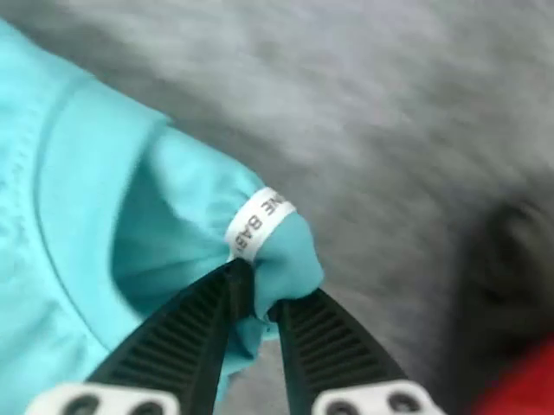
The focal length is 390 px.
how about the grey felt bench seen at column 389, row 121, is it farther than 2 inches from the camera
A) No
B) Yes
B
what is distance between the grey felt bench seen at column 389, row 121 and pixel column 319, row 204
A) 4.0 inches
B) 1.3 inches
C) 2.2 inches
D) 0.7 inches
B
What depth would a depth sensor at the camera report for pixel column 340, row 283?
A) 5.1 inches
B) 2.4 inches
A
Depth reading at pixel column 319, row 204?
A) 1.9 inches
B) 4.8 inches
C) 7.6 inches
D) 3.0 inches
B
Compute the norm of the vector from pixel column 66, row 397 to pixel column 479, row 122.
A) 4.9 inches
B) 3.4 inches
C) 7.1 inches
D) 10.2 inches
A
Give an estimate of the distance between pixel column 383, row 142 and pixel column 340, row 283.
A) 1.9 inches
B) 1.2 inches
A
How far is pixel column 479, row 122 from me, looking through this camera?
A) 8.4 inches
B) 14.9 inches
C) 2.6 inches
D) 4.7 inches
D
